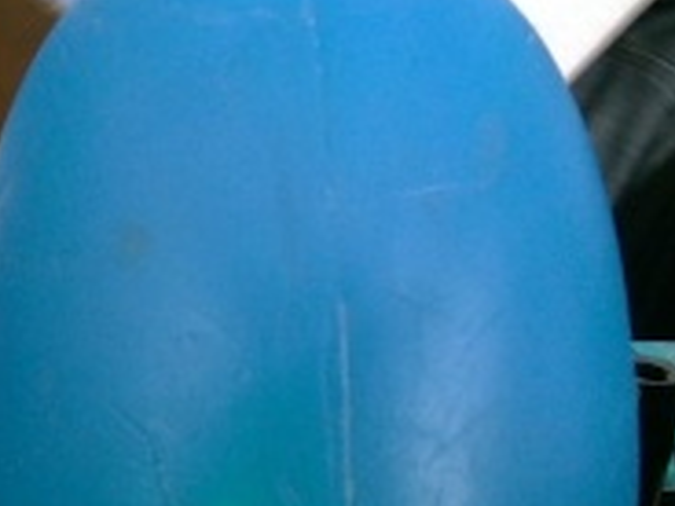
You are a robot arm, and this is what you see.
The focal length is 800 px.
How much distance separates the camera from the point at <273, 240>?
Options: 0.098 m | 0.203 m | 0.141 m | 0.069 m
0.069 m

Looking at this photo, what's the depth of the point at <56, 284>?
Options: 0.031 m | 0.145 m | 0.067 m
0.067 m

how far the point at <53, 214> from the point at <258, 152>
0.019 m.

